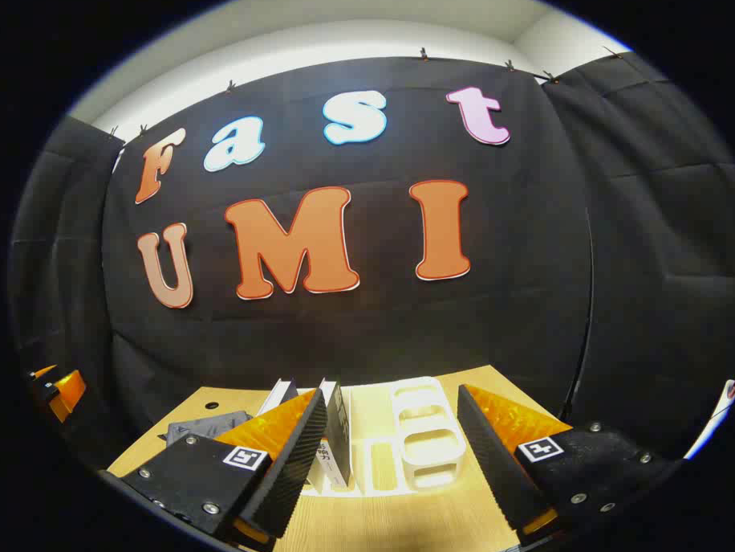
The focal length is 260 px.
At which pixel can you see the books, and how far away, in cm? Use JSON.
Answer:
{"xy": [335, 427], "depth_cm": 38.2}

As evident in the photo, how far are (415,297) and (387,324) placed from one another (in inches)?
4.87

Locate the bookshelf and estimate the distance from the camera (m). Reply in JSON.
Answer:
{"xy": [420, 439], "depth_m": 0.341}

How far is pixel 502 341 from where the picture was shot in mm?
777

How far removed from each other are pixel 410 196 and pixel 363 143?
228 millimetres

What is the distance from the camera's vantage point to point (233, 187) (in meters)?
0.662

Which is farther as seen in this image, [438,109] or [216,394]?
[216,394]

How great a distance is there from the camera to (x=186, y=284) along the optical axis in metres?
0.714

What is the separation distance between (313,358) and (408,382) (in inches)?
15.61

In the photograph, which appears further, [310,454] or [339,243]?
[339,243]

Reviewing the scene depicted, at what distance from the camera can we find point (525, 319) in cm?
75.6

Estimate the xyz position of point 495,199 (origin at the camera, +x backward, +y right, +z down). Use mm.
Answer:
(-685, 388, -270)

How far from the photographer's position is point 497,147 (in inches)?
25.51

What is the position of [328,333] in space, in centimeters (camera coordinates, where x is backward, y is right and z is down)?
(-75.6, -11.9, 19.5)

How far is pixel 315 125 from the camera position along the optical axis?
0.652 m

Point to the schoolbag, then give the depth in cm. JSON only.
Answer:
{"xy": [207, 427], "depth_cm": 51.0}

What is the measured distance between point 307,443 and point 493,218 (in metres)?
0.786

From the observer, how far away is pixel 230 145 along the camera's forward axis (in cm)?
65.0

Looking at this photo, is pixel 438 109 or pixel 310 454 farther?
pixel 438 109

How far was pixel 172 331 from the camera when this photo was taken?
0.751m
